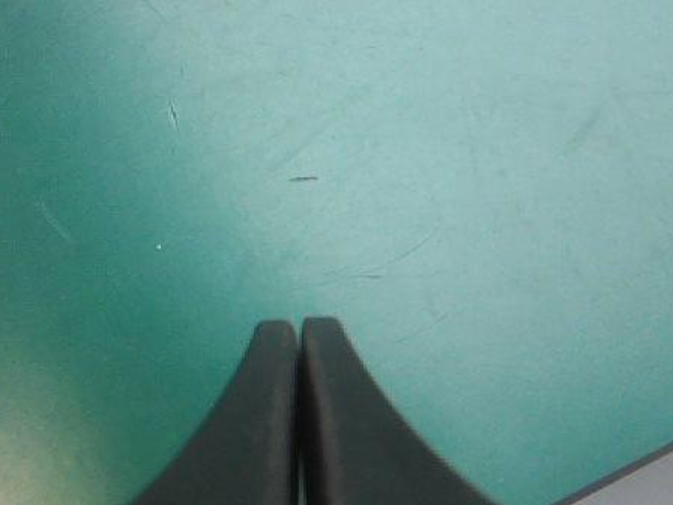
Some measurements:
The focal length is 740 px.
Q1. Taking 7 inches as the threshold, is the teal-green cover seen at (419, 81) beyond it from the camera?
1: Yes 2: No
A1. 1

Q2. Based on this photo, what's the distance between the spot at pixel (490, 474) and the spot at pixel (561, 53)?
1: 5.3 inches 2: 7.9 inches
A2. 1

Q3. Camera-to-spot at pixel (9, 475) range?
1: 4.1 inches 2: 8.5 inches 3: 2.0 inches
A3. 2

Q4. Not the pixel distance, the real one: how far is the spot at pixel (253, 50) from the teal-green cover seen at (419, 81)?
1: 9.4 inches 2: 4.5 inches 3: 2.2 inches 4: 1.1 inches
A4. 3

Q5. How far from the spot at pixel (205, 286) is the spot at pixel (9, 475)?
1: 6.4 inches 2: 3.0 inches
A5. 2

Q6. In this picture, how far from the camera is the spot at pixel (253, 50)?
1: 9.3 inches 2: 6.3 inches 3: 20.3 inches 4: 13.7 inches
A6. 1

